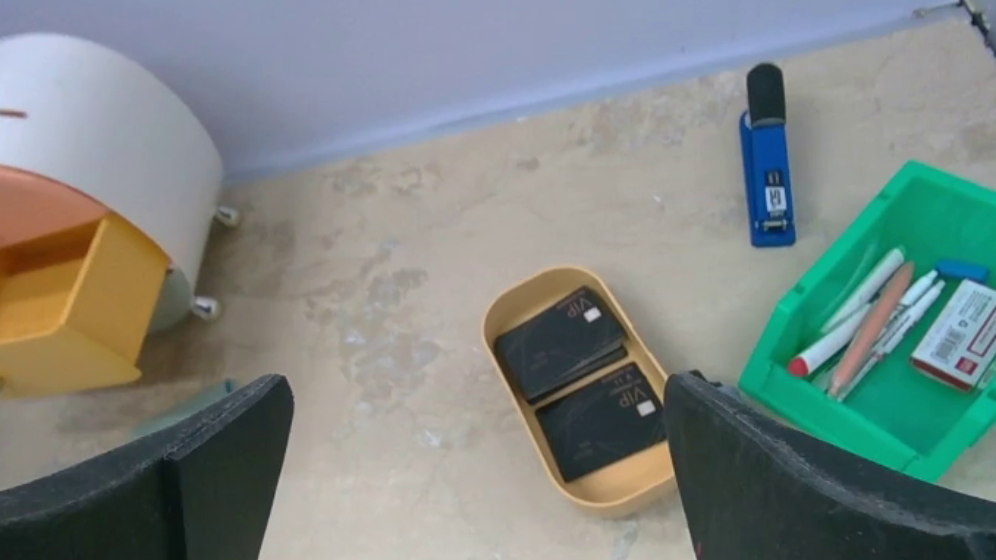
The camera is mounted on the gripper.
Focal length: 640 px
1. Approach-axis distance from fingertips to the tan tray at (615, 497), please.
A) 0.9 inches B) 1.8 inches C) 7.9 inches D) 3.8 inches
D
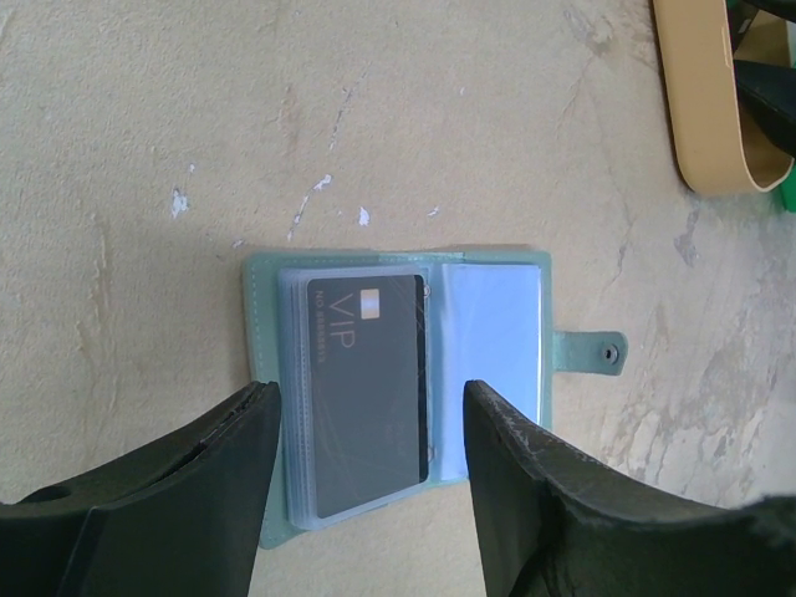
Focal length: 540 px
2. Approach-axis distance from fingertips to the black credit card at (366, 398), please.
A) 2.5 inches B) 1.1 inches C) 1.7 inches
B
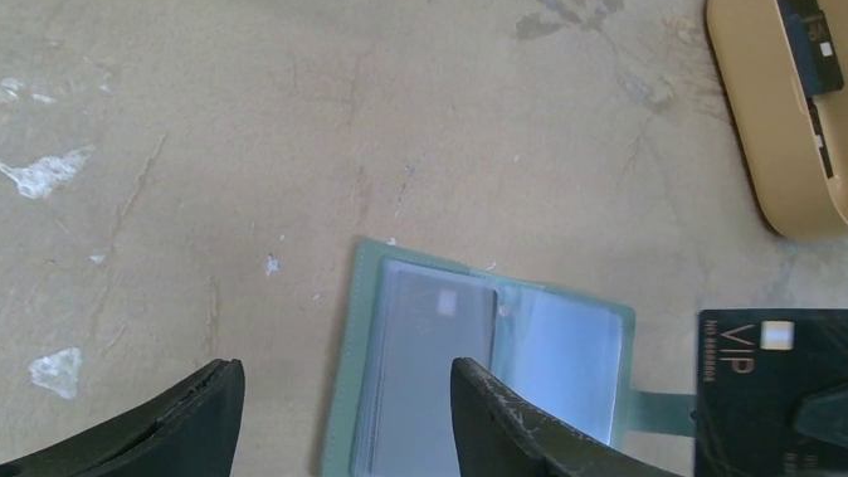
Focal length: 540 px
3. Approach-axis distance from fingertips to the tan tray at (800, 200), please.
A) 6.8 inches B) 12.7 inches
A
